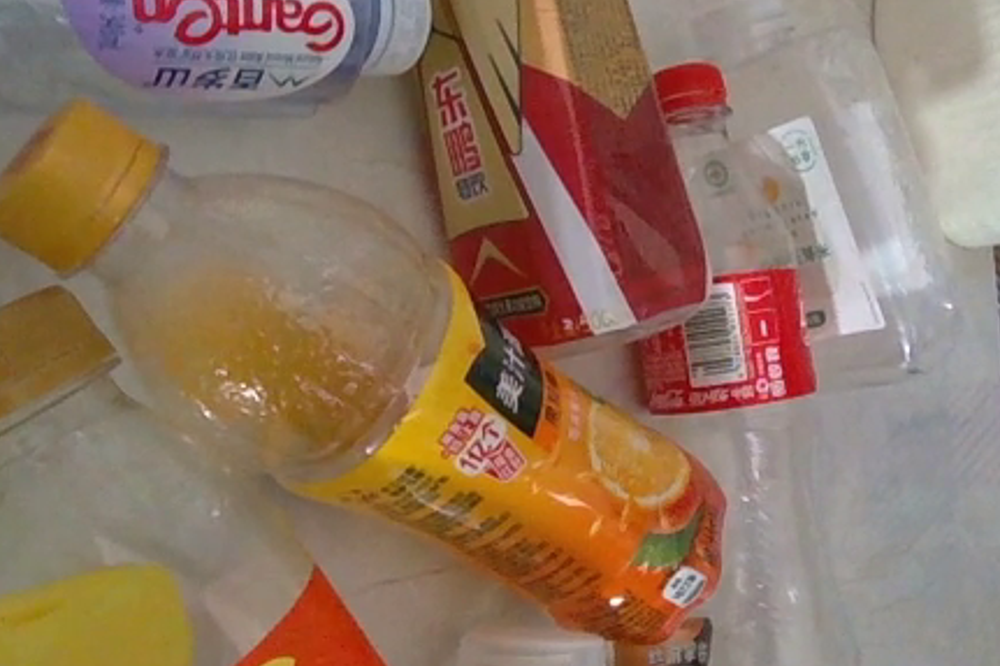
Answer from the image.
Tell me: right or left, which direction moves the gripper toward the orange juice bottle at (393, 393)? left
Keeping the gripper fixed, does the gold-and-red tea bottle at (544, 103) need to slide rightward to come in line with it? yes
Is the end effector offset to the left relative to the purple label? no
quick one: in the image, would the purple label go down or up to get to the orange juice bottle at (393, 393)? down
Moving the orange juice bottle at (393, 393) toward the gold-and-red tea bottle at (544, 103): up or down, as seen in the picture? up
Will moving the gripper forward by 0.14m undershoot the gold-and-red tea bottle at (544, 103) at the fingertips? yes
